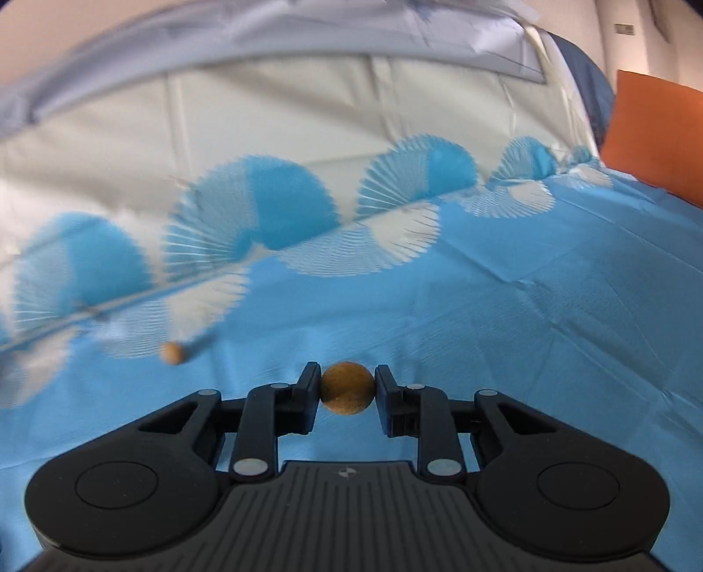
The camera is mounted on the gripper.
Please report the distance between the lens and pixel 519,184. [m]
0.575 m.

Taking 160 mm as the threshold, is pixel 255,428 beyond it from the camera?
No.

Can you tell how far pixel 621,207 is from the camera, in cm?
47.2 cm.

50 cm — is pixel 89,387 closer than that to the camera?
Yes.

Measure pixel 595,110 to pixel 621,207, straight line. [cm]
51.6 cm.

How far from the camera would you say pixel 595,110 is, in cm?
69.3 cm.

